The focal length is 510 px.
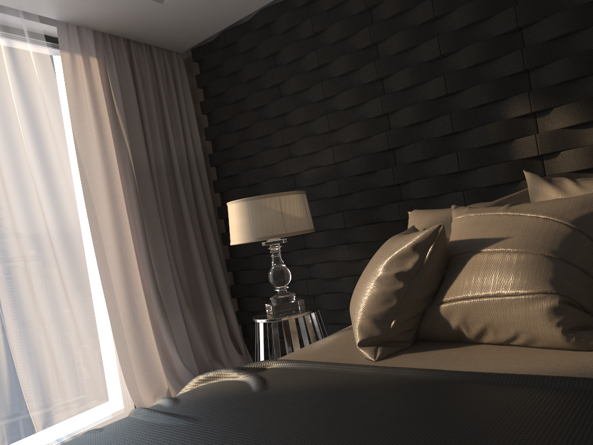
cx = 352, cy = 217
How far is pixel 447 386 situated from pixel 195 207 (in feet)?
9.67

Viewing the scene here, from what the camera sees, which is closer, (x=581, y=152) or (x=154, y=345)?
(x=581, y=152)

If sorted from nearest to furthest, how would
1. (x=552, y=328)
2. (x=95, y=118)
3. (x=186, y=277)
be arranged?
1. (x=552, y=328)
2. (x=95, y=118)
3. (x=186, y=277)

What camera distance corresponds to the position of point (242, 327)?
151 inches

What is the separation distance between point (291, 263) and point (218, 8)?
67.3 inches

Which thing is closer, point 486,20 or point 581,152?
point 581,152

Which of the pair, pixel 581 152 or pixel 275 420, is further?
pixel 581 152

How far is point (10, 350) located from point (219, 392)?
5.81 ft

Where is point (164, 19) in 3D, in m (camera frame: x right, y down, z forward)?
(-1.21, -1.27, 3.28)

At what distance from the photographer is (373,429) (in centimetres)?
100

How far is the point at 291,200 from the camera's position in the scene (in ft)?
8.66

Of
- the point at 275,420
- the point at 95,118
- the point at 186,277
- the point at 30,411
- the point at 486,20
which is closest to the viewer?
the point at 275,420

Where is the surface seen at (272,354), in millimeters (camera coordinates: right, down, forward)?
(-462, 789, 2937)

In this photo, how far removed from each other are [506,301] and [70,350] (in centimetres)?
255

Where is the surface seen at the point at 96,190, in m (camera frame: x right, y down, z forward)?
(-1.56, -0.17, 3.11)

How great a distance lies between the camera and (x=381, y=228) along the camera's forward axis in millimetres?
2926

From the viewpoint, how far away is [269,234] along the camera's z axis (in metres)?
2.57

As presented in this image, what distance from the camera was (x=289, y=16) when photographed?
318cm

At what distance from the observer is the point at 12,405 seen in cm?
254

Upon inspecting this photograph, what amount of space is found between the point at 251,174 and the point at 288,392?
7.97 ft

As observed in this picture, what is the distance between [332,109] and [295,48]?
1.53ft

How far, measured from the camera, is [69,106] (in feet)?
10.0

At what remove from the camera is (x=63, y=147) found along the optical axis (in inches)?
119
